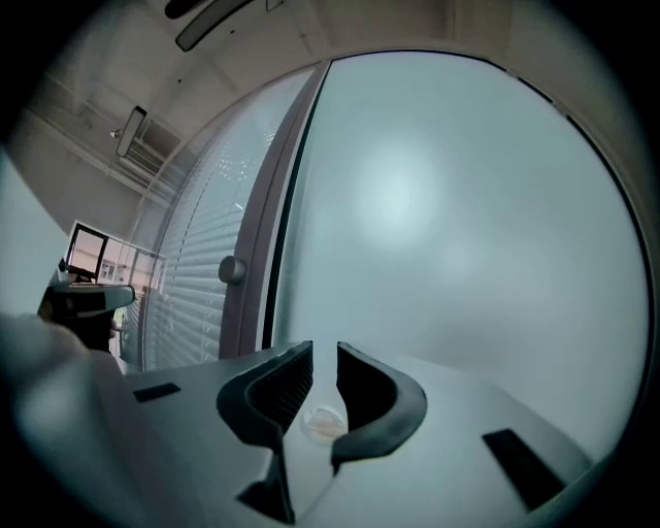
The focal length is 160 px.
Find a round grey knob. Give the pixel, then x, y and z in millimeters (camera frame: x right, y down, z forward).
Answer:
[232, 271], at (-101, 5, 149)

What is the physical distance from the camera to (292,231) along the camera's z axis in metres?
0.192

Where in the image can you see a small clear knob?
[324, 421]

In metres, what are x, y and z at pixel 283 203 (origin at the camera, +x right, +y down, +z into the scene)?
(-0.056, -0.079, 0.182)

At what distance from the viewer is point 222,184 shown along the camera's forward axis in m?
0.278

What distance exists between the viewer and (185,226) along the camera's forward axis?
0.302 metres

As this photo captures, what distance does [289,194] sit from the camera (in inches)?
7.82

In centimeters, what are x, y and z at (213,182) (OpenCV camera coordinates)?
(-27.8, -20.8, 30.1)

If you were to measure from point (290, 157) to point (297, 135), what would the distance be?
0.061 meters

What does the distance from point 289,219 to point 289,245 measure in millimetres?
39

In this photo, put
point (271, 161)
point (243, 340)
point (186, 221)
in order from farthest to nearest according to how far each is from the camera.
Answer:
point (186, 221)
point (271, 161)
point (243, 340)

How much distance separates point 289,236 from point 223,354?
162mm

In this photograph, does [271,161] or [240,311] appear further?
[271,161]

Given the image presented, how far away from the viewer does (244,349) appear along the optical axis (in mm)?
135

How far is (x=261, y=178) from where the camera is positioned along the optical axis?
7.88 inches

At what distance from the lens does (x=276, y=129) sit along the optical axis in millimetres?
263

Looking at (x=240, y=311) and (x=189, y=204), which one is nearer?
(x=240, y=311)

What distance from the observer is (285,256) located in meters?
0.186

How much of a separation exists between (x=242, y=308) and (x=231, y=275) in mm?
37
